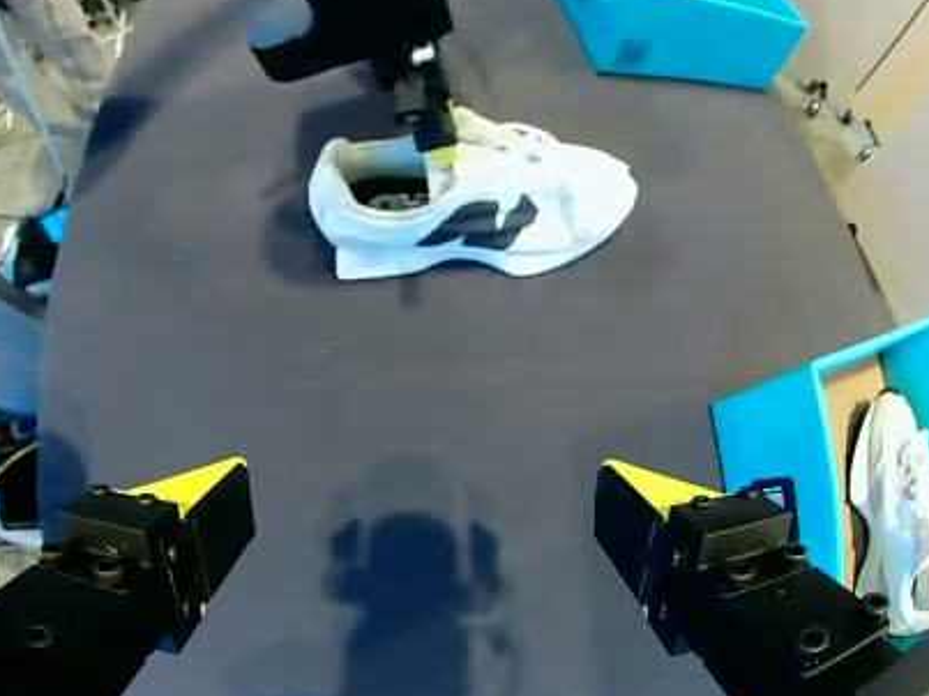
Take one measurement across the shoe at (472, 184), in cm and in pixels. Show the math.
Actual size ≈ 12.1 cm
Opposite edges: (471, 116), (475, 261)
Apparent size = sqrt((475 - 471)^2 + (261 - 116)^2) = 145 px
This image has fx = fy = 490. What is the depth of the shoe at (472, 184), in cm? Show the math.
Depth = focal length * actual size / apparent size = 490 * 12.1 / 145 = 40.9 cm
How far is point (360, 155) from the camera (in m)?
0.371
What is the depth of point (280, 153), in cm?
47.3
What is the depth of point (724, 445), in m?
0.359
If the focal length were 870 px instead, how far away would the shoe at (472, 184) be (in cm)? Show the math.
Depth = focal length * actual size / apparent size = 870 * 12.1 / 145 = 72.6 cm
